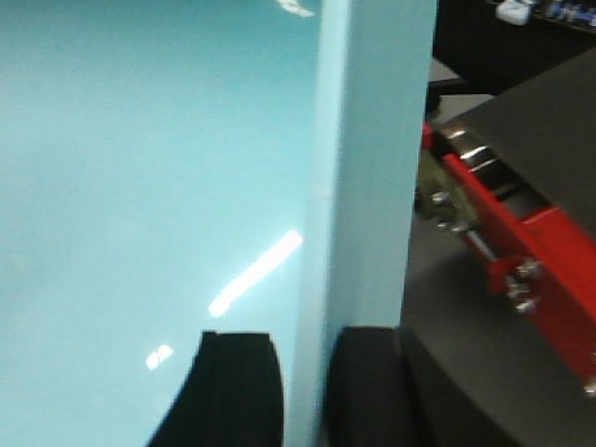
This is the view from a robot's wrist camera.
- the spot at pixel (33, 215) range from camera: 23.8cm.
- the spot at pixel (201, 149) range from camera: 23.1cm.
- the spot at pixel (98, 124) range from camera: 23.8cm.
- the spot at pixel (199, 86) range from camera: 23.6cm.
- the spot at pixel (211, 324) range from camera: 21.3cm.
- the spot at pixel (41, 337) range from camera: 22.9cm.
